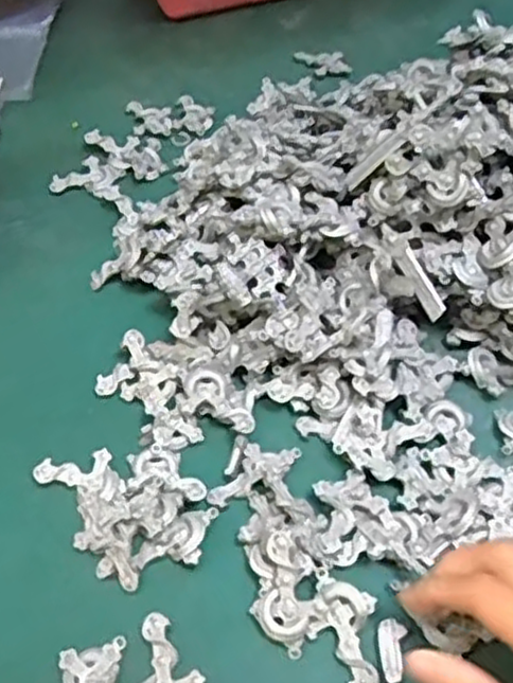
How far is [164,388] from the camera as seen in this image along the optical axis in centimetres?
43.1

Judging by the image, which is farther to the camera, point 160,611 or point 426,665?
point 160,611

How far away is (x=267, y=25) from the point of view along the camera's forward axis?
0.69 metres

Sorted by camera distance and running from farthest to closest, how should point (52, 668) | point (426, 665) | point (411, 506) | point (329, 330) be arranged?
point (329, 330) → point (411, 506) → point (52, 668) → point (426, 665)

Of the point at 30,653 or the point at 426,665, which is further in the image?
the point at 30,653

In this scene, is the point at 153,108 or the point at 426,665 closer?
the point at 426,665

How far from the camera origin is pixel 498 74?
0.42m

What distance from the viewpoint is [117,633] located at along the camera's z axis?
35.1 cm

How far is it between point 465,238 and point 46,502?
0.870ft

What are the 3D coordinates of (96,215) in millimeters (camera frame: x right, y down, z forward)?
(-109, -86, 522)

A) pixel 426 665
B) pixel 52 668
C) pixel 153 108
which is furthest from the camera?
pixel 153 108

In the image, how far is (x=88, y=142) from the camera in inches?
22.07

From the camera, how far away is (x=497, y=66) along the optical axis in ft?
1.37

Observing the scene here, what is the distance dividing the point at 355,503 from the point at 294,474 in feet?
0.12

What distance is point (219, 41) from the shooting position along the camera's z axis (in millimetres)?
659

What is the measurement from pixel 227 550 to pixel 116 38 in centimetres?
47.3

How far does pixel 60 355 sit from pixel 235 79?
29.9 centimetres

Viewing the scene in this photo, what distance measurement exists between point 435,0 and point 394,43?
0.09 metres

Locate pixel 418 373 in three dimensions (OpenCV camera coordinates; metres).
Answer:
(0.087, 0.017, 0.431)

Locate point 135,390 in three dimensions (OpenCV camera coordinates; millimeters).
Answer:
(-67, 27, 428)

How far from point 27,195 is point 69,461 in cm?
21.6

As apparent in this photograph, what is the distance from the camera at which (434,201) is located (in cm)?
41.1

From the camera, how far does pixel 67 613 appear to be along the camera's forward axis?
35.6 centimetres
